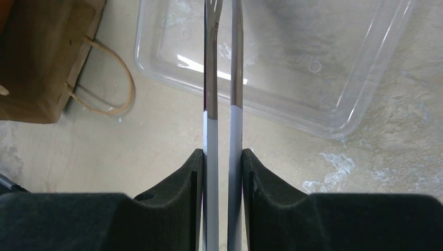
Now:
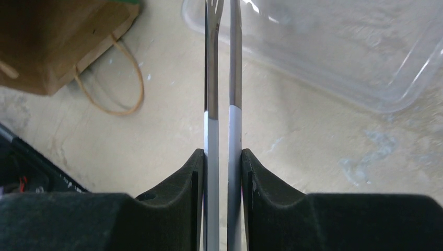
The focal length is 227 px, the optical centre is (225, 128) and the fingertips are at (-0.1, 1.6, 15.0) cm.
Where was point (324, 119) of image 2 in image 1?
[283, 146]
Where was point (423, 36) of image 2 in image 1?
[358, 60]
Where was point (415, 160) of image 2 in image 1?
[373, 177]
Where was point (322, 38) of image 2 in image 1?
[268, 69]
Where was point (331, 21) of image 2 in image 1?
[273, 52]
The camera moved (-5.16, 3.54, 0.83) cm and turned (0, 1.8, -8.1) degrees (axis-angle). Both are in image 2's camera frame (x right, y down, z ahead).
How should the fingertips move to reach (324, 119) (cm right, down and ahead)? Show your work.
In image 1: (283, 146)
Lens distortion: small
With the camera's turn undone = (283, 146) rotated by (0, -1.8, 8.1) degrees = (272, 153)
Disparity in x = 272 − 324 = -52 px
Pixels from centre = 272 − 225 = 47 px
Depth = (focal length × move right − pixels from centre × move ahead) ÷ disparity = (227 × (-5.16) − 47 × 0.83) ÷ (-52) = (-1171.32 − 39.01) ÷ (-52) = -1210.33 ÷ (-52) = 23.3 cm
Right of the camera = (x − centre x) × depth ÷ focal length = (324 − 225) × 23.3 ÷ 227 = 10.2 cm
Down from the camera = (y − centre y) × depth ÷ focal length = (119 − 128) × 23.3 ÷ 227 = -0.9 cm
From the fingertips = (right, down, depth) − fingertips = (10.2, -0.9, 23.3) − (-0.1, 1.6, 15.0) = (10.3, -2.5, 8.3) cm
If I closed now, would that point be between the fingertips? no
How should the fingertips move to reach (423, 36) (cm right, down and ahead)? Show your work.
In image 1: (358, 60)
Lens distortion: small
With the camera's turn undone = (358, 60) rotated by (0, -1.8, 8.1) degrees = (357, 80)
Disparity in x = 357 − 423 = -66 px
Pixels from centre = 357 − 225 = 132 px
Depth = (focal length × move right − pixels from centre × move ahead) ÷ disparity = (227 × (-5.16) − 132 × 0.83) ÷ (-66) = (-1171.32 − 109.56) ÷ (-66) = -1280.88 ÷ (-66) = 19.4 cm
Right of the camera ≈ 17.2 cm
Down from the camera ≈ -8.0 cm
From the fingertips = (right, down, depth) − fingertips = (17.2, -8.0, 19.4) − (-0.1, 1.6, 15.0) = (17.3, -9.6, 4.4) cm
If I closed now, would that point be between the fingertips? no
